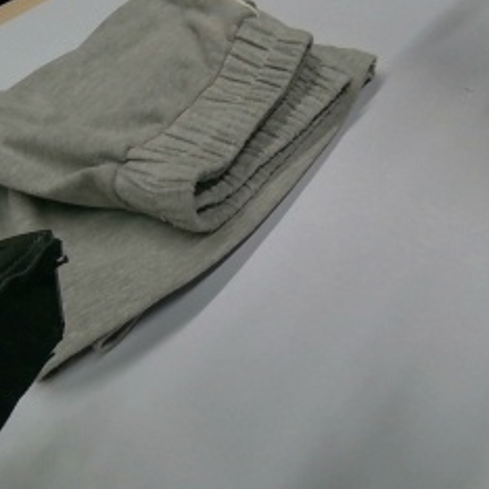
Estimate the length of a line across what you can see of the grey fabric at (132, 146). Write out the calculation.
True size ≈ 19.0 cm
Endpoints: (1, 237), (299, 32)
Apparent size = √((299 − 1)² + (237 − 32)²) = 362 px
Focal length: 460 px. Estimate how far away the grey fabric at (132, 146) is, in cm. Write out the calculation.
Distance = focal length × true size ÷ apparent size = 460 × 19.0 ÷ 362 = 24.1 cm
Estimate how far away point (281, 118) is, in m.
0.240
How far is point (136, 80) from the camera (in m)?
0.273
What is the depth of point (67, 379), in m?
0.182
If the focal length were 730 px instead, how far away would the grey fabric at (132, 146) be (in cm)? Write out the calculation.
Distance = focal length × true size ÷ apparent size = 730 × 19.0 ÷ 362 = 38.3 cm
